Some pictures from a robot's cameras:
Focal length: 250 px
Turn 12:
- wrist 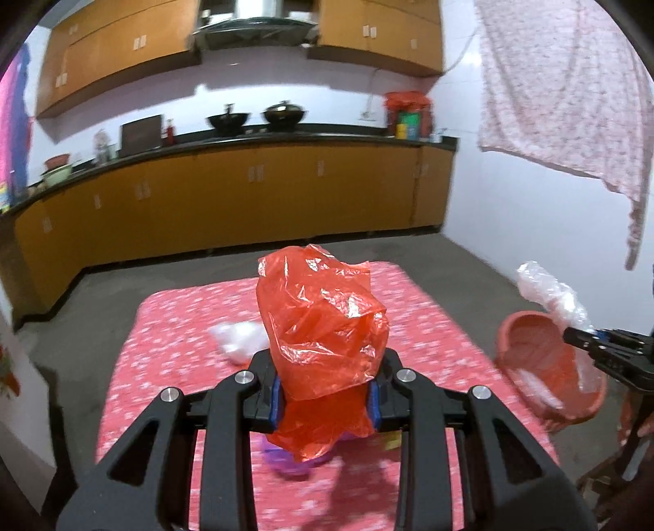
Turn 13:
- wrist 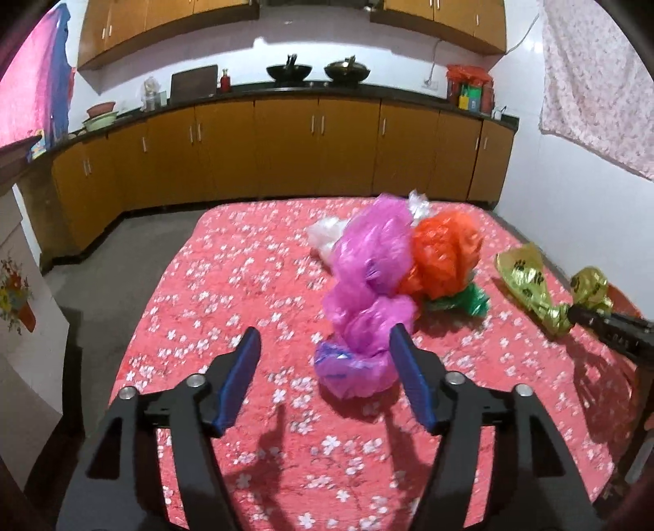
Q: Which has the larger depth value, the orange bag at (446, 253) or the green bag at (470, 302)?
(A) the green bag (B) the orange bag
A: A
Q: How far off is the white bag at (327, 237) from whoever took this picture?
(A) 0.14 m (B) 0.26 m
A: B
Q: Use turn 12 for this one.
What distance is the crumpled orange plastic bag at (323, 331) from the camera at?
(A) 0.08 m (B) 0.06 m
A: A
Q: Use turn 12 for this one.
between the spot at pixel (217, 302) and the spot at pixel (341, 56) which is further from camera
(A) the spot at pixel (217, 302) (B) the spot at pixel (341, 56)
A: B
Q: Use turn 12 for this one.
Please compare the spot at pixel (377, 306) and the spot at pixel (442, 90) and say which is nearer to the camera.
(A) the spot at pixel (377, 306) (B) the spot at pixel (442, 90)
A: A
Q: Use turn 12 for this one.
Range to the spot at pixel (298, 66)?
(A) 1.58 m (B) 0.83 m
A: A
